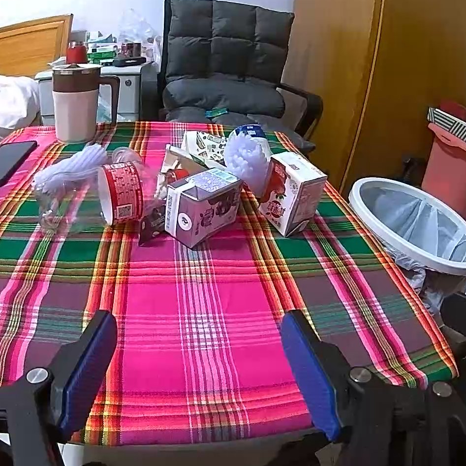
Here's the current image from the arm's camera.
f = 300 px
If a loop walks image rows from top to bottom, which of the lidded jug @ (76, 102) or the red paper cup @ (121, 195) does it hit last?
A. the red paper cup
B. the lidded jug
A
In image terms, which way, right or left, should the gripper shift to go from the red paper cup @ (121, 195) over to the grey chair @ (225, 63)?
A. right
B. left
A
If you extend the line from the lidded jug @ (76, 102) through the grey chair @ (225, 63) beyond the grey chair @ (225, 63), does it keep heading left or right horizontally?
A. right
B. left
A
Tracing a straight line with your finger from the black phone @ (1, 164) toward the red paper cup @ (121, 195), do you move left or right?
A. right
B. left
A
